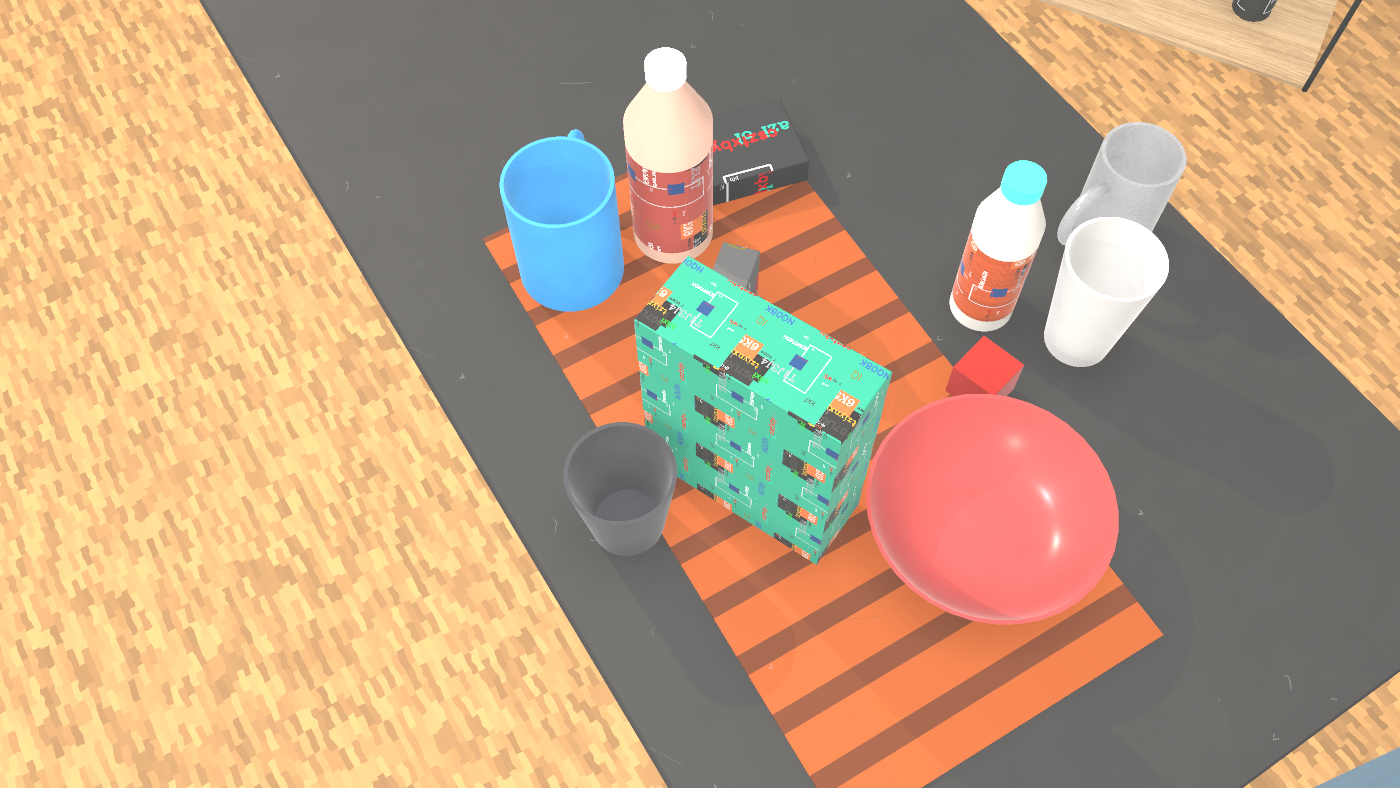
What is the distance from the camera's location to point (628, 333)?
3.300 feet

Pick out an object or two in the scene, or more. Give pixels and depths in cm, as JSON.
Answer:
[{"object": "bottle", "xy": [669, 162], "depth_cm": 92.3}]

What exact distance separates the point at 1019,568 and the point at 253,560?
4.248 feet

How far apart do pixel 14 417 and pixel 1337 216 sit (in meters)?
2.20

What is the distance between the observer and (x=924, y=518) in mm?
921

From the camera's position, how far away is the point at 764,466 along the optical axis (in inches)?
32.56

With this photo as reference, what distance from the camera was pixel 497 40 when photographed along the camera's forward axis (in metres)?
1.16

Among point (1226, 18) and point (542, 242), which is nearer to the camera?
point (542, 242)

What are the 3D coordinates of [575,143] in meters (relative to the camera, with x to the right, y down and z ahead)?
(-0.096, -0.193, 0.957)

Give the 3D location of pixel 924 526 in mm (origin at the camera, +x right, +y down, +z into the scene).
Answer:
(166, 98, 918)

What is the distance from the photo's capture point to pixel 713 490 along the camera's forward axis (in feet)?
3.01

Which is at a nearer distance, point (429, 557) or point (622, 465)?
point (622, 465)

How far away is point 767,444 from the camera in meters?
0.80

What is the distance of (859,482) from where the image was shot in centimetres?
87.7

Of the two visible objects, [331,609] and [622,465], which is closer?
[622,465]

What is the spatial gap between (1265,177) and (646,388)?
169.8cm

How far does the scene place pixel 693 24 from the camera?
1.17 meters

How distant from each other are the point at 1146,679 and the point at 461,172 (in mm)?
691
